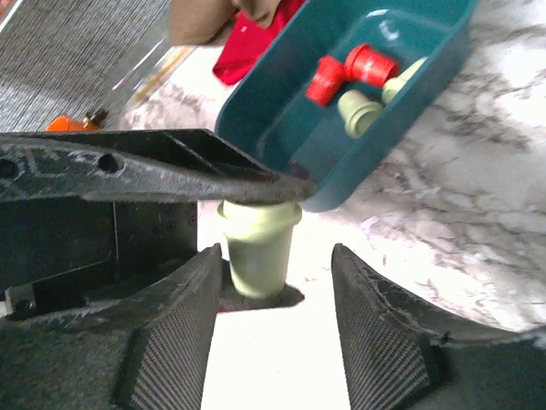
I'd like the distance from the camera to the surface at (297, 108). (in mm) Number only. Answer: 403
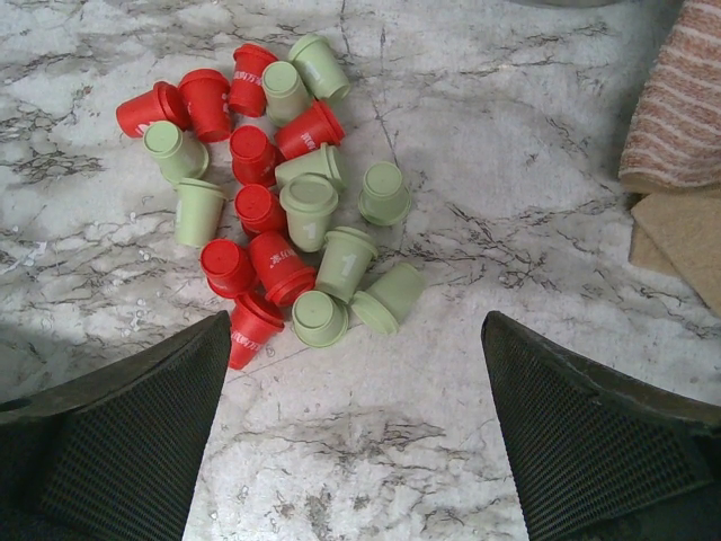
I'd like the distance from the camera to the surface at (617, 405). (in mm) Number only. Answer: 74
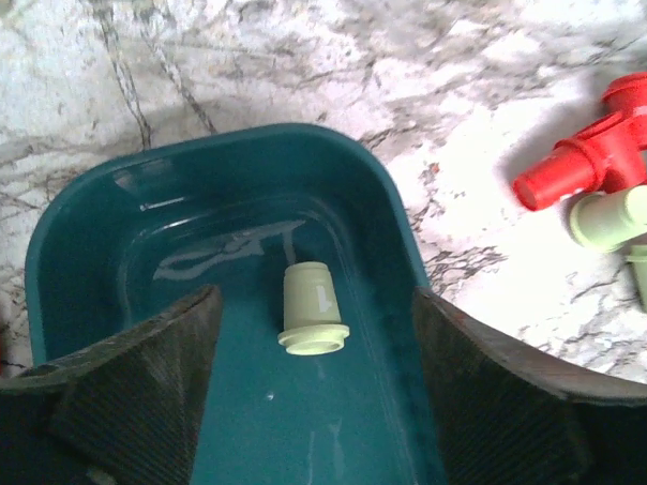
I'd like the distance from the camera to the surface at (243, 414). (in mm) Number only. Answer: 222
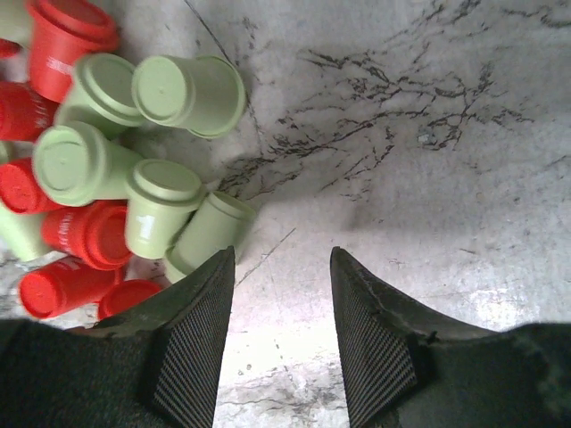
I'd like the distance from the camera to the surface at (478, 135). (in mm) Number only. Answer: 144
